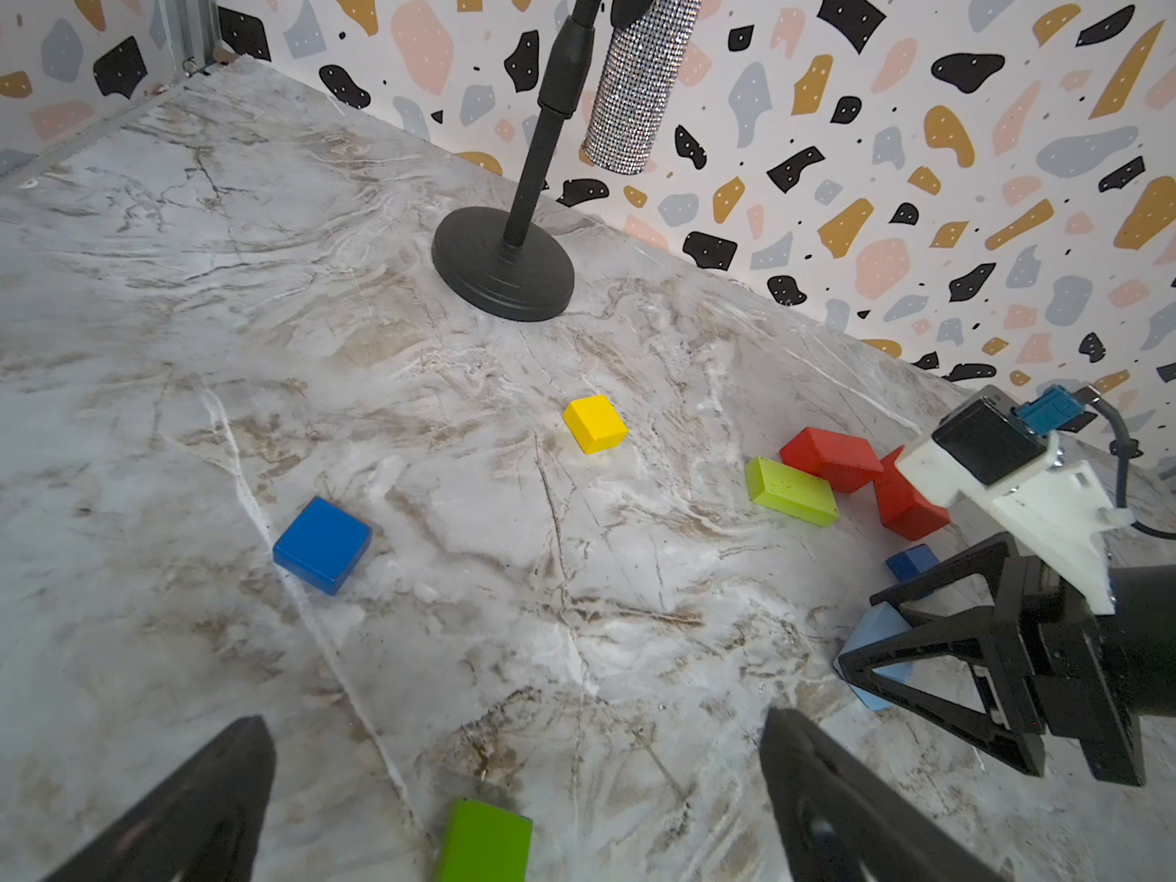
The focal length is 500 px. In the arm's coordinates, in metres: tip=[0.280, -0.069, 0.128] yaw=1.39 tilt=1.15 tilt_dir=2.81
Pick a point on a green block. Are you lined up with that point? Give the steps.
Green block: at (786, 488)
Spot straight below the gripper: (408, 816)
Gap right in the image ≈ 0.231 m
Gap up in the image ≈ 0.178 m
Image right, in the arm's axes = (cos(yaw), sin(yaw)) = (cos(1.39), sin(1.39)) = (0.180, 0.984)
Image up, in the arm's axes = (-sin(yaw), cos(yaw)) = (-0.984, 0.180)
Move = gap right * image right + gap up * image up = 0.231 * (0.180, 0.984) + 0.178 * (-0.984, 0.180) = (-0.134, 0.259) m
Target = tip + move = (0.280, -0.069) + (-0.134, 0.259) = (0.146, 0.190) m
Distance to move = sqrt((-0.134)^2 + 0.259^2) = 0.292 m
Lined up (within 0.02 m)? 0.292 >= 0.02, so no
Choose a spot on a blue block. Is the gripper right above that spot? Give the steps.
Blue block: at (320, 546)
Spot straight below the gripper: (408, 816)
Gap right in the image ≈ -0.053 m
Gap up in the image ≈ 0.089 m
Image right, in the arm's axes = (cos(yaw), sin(yaw)) = (cos(1.39), sin(1.39)) = (0.180, 0.984)
Image up, in the arm's axes = (-sin(yaw), cos(yaw)) = (-0.984, 0.180)
Move = gap right * image right + gap up * image up = -0.053 * (0.180, 0.984) + 0.089 * (-0.984, 0.180) = (-0.097, -0.036) m
Target = tip + move = (0.280, -0.069) + (-0.097, -0.036) = (0.183, -0.105) m
Distance to move = sqrt((-0.097)^2 + (-0.036)^2) = 0.103 m
Lined up (within 0.02 m)? 0.103 >= 0.02, so no
